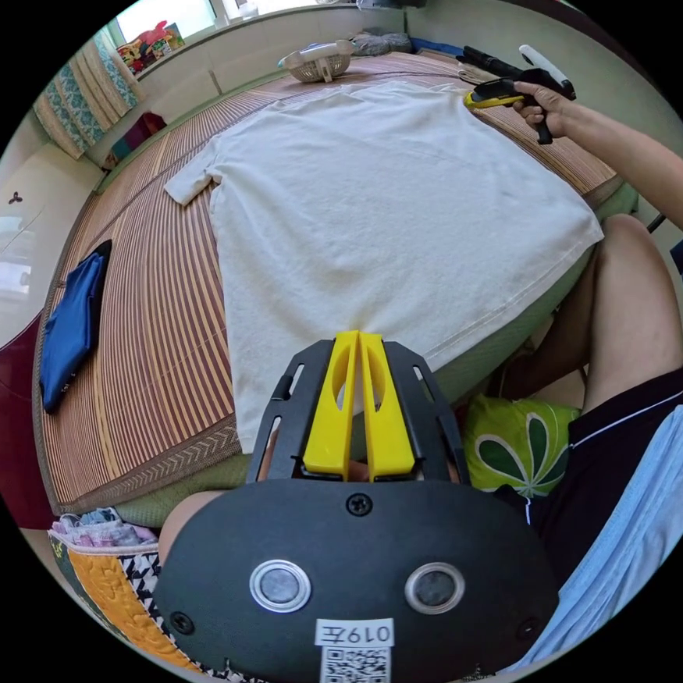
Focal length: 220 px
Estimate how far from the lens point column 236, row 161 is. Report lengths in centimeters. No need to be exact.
30 cm
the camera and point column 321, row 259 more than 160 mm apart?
Yes
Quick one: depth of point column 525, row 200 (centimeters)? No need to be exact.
23 cm
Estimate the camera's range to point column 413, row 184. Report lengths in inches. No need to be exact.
10 in
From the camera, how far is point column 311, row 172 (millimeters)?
274 mm
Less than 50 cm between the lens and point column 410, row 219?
Yes
